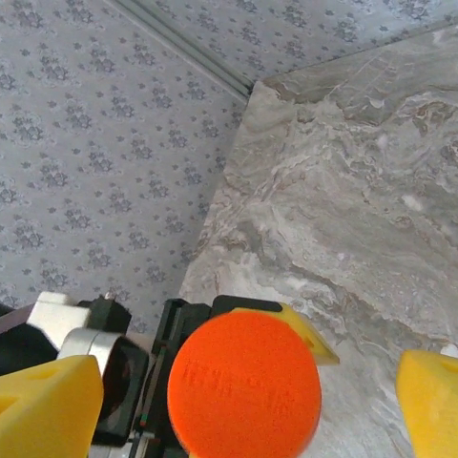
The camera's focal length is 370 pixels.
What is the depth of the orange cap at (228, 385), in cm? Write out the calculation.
Real span ≈ 4.9 cm
Edge pixels: (168, 385), (319, 385)
Span in the image = 319 − 168 = 151 px
Depth = focal length × real span ÷ span in the image = 370 × 4.9 ÷ 151 = 12.0 cm
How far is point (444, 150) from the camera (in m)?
0.449
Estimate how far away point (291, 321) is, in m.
0.194
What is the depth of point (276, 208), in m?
0.637
